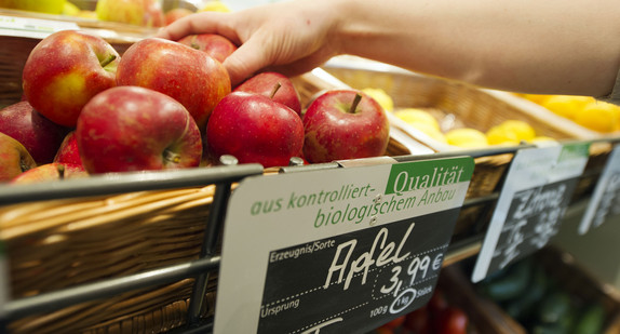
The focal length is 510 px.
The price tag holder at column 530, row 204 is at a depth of 52.0 centimetres.
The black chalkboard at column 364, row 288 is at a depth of 38.4 centimetres.
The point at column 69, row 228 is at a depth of 27.0 centimetres.
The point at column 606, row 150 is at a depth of 62.6 centimetres.
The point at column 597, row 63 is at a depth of 45.6 centimetres.
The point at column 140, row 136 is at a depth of 31.4 centimetres.
